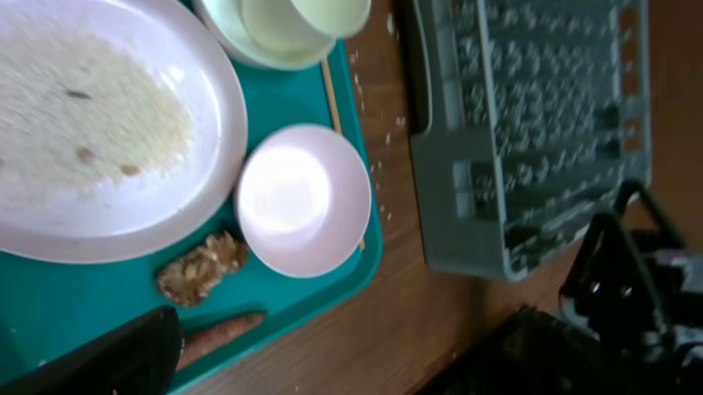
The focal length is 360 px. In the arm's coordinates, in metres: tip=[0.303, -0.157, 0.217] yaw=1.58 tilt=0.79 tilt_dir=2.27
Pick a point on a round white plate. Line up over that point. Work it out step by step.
Round white plate: at (105, 226)
Where the gripper would land: (174, 246)
Error right in the picture ~ -0.043 m
Error up in the picture ~ 0.016 m
Picture right, in the arm's axes = (cos(yaw), sin(yaw)) = (cos(1.58), sin(1.58)) = (-0.009, 1.000)
Picture up, in the arm's axes = (-sin(yaw), cos(yaw)) = (-1.000, -0.009)
Move = error right * picture right + error up * picture up = -0.043 * (-0.009, 1.000) + 0.016 * (-1.000, -0.009) = (-0.016, -0.043) m
New position = tip + move = (0.303, -0.157) + (-0.016, -0.043) = (0.287, -0.200) m
Distance to move = sqrt((-0.016)**2 + (-0.043)**2) = 0.046 m
Lined up before the move (within 0.02 m)? 0.046 >= 0.02, so no
